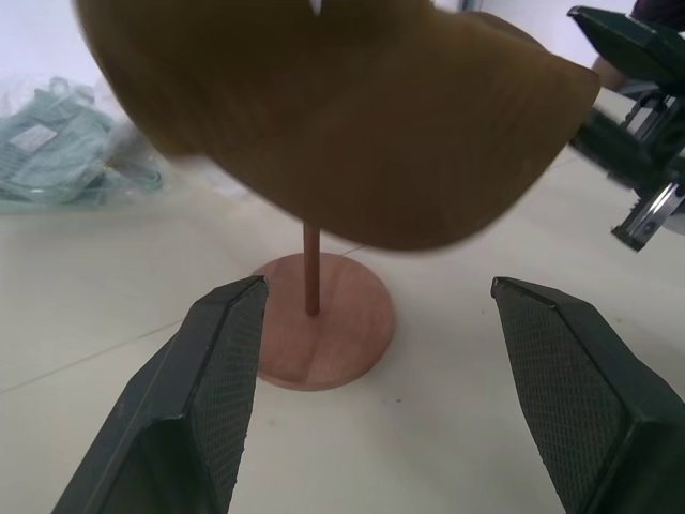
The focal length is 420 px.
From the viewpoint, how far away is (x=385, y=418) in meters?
0.303

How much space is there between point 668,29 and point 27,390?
45.0 cm

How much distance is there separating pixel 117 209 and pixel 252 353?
44.4 cm

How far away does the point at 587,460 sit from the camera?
2.57 inches

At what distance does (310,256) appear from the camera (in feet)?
1.038

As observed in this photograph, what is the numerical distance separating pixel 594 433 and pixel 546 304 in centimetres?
2.4

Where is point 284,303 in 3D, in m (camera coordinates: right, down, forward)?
(-0.050, 0.037, 0.359)

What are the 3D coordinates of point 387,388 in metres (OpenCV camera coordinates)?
(0.034, 0.098, 0.320)

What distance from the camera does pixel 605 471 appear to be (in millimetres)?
61

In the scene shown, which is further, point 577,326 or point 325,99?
point 325,99

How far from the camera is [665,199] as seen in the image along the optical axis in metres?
0.209

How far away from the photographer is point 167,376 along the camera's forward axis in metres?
0.063

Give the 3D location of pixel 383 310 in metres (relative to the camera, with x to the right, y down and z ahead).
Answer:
(0.034, 0.042, 0.352)

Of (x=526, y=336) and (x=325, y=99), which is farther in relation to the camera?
(x=325, y=99)

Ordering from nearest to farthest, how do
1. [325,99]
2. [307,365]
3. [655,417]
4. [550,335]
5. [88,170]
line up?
[655,417], [550,335], [325,99], [307,365], [88,170]

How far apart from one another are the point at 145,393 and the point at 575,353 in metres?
0.068

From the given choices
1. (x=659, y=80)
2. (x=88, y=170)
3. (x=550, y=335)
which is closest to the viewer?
(x=550, y=335)

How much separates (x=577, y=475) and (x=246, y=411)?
0.060m

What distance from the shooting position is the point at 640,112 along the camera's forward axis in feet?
0.683

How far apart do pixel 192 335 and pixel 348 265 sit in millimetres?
321

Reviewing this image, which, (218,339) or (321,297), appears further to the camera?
(321,297)

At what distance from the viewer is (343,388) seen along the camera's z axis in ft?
1.052

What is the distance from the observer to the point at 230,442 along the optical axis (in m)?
0.073
